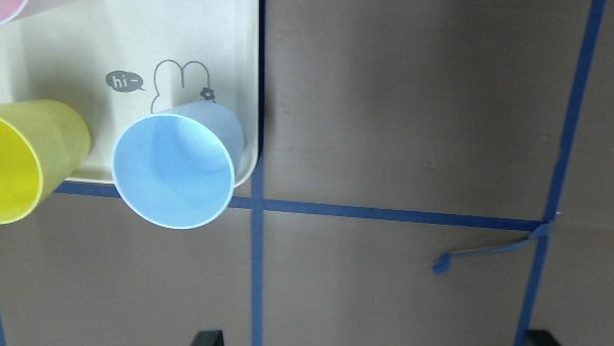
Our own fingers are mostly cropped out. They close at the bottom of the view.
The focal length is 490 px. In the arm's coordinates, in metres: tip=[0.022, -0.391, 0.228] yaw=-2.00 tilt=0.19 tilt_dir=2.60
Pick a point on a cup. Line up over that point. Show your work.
Cup: pixel (45, 141)
Where the gripper would land: (362, 149)
Gap right in the image ≈ -0.206 m
Gap up in the image ≈ 0.028 m
Image right, in the arm's axes = (cos(yaw), sin(yaw)) = (cos(-2.00), sin(-2.00)) = (-0.416, -0.909)
Image up, in the arm's axes = (-sin(yaw), cos(yaw)) = (0.909, -0.416)
Move = gap right · image right + gap up · image up = -0.206 · (-0.416, -0.909) + 0.028 · (0.909, -0.416) = (0.111, 0.176) m
Target = tip + move = (0.022, -0.391) + (0.111, 0.176) = (0.133, -0.215) m
Distance to move = √(0.111² + 0.176²) = 0.208 m
Lined up already (within 0.02 m)? 0.208 ≥ 0.02, so no
